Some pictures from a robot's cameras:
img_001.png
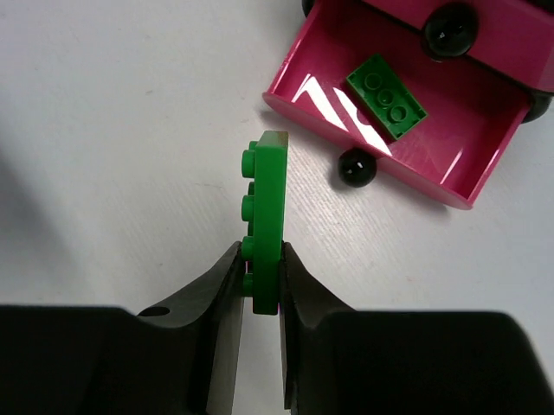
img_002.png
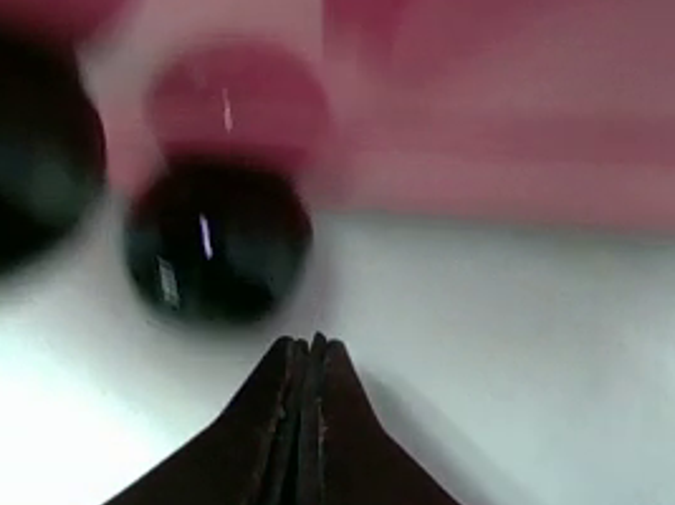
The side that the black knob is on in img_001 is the right.
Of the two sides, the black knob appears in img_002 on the left.
